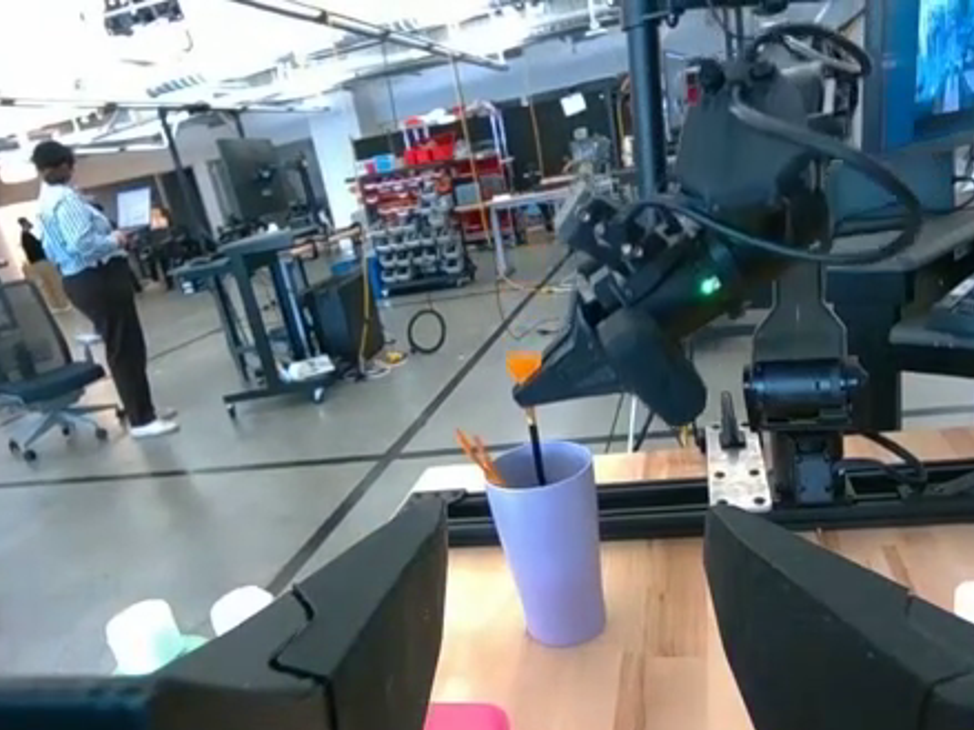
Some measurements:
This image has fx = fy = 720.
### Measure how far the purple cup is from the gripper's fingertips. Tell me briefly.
Distance from the fingertips to the purple cup: 36.1 cm.

